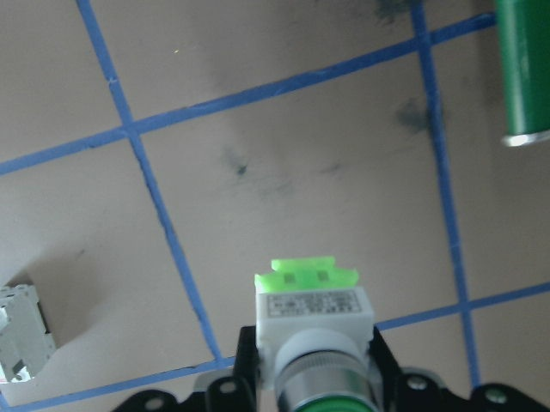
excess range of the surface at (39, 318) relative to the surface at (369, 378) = 0.24 m.
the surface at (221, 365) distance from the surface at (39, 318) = 0.18 m.
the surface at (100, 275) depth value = 0.37 m.
